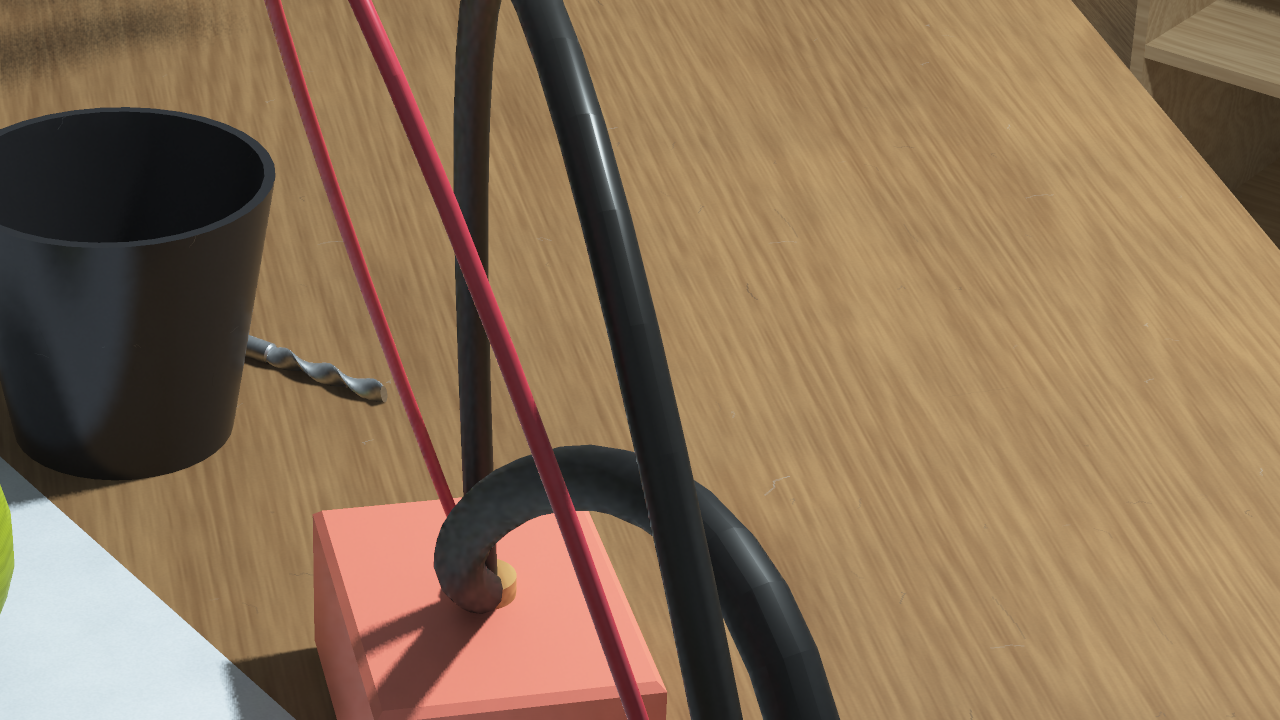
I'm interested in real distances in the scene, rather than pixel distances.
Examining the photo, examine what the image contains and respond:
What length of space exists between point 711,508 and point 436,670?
0.264 m

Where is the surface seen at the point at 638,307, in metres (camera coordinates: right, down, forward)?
(0.000, -0.007, 0.474)

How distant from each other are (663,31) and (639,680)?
1.551 ft

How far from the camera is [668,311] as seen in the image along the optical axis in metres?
1.011

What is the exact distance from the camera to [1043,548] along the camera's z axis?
90.0cm

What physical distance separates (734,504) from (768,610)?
41.4 centimetres

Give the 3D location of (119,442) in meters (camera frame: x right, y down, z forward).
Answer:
(-0.141, 0.022, 0.906)

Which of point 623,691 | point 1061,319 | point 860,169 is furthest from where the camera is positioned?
point 860,169

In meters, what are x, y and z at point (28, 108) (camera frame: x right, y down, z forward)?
(-0.205, -0.084, 1.122)

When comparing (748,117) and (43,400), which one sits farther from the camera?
(748,117)

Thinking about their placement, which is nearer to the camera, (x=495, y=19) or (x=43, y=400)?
(x=495, y=19)

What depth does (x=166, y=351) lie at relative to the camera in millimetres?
892

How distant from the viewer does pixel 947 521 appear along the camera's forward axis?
0.910 metres

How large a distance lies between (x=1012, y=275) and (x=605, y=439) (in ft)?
0.544

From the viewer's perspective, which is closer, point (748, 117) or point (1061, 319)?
point (1061, 319)

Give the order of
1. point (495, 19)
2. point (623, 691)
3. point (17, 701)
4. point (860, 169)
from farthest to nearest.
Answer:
1. point (860, 169)
2. point (17, 701)
3. point (495, 19)
4. point (623, 691)

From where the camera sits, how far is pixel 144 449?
909 millimetres

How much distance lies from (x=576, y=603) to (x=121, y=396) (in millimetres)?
168

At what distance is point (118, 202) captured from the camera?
94.7cm

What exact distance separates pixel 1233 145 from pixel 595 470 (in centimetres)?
169.2

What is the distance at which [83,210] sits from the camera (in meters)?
0.945

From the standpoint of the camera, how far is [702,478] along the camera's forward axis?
926mm

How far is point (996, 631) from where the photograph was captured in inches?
34.00
